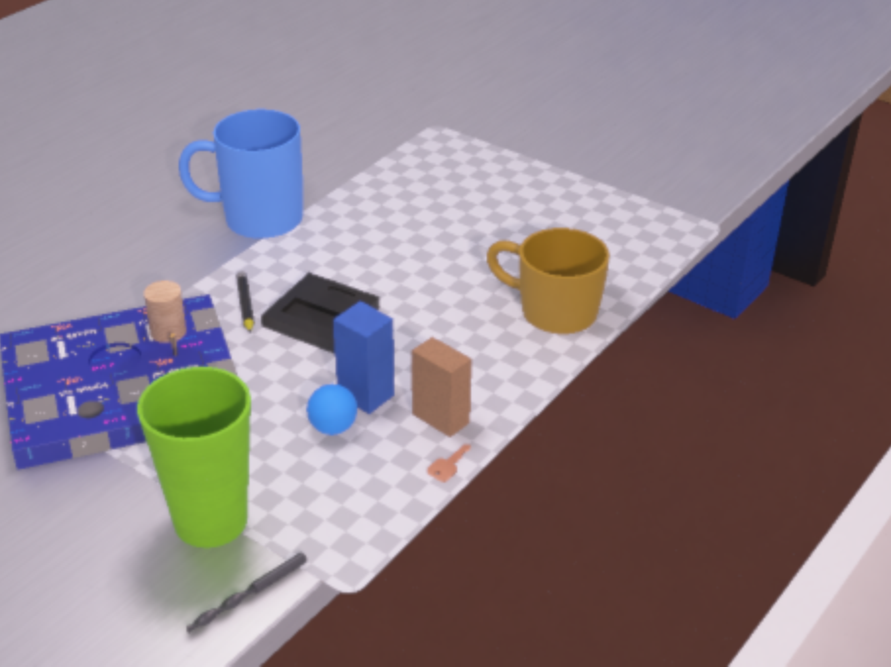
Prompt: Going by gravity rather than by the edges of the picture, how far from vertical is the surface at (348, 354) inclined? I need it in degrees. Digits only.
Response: 0

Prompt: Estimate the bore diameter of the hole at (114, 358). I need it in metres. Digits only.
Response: 0.043

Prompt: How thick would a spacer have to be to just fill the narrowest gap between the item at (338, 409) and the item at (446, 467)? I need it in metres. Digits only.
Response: 0.070

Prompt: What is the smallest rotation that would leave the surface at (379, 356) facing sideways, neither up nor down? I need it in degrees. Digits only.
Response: 0

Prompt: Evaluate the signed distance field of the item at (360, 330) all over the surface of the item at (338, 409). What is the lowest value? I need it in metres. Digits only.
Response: 0.010

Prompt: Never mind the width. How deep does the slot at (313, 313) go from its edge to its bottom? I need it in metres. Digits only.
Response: 0.006

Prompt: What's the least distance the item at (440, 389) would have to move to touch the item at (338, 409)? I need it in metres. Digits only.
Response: 0.044

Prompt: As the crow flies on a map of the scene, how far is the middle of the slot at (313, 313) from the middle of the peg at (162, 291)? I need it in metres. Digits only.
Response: 0.125

